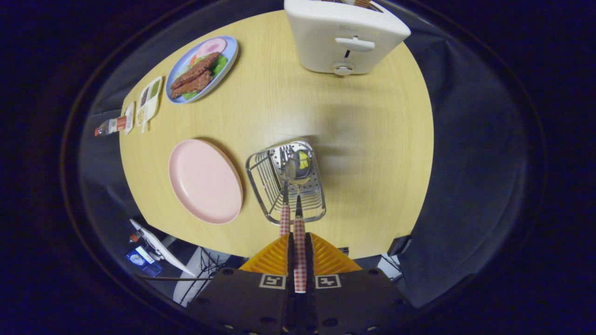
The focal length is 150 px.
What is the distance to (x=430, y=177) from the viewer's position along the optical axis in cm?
23.2

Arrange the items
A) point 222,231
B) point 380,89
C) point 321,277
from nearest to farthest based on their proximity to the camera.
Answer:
point 321,277
point 380,89
point 222,231

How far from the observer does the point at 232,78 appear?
203 millimetres

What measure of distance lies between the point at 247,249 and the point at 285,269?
33.0 cm

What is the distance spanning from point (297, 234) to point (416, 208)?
292 millimetres

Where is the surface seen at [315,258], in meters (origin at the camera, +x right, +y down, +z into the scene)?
(0.010, 0.073, 0.089)

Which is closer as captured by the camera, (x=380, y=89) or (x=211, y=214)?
(x=380, y=89)

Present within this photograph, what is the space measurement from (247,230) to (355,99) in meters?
0.37

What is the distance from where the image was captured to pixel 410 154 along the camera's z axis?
22.5 centimetres

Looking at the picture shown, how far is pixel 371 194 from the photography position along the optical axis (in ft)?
0.82

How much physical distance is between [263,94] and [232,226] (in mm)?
324

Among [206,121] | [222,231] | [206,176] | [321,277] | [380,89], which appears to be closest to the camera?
[321,277]

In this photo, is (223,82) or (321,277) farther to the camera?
(223,82)

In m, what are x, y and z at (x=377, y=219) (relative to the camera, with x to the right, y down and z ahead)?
(0.155, 0.115, 0.264)

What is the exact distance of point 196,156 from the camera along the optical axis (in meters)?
0.25

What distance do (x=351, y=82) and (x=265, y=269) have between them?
0.954 feet

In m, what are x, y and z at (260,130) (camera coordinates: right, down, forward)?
(-0.068, -0.077, 0.233)

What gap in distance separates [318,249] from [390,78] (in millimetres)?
314

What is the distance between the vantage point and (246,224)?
29.3cm

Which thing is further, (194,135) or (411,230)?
(411,230)

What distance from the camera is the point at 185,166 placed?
0.833 feet

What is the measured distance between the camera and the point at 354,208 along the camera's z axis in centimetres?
25.9

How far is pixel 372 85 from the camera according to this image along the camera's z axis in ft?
0.64
